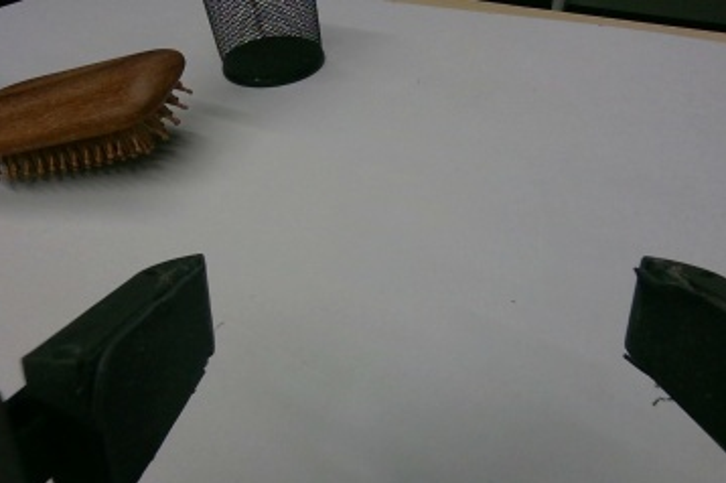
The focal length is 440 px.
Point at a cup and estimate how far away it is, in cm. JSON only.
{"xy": [262, 37], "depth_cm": 31.0}
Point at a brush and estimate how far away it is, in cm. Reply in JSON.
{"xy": [71, 108], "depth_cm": 23.6}
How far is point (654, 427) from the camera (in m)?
0.148
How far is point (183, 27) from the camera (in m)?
0.432
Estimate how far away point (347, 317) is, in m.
0.185
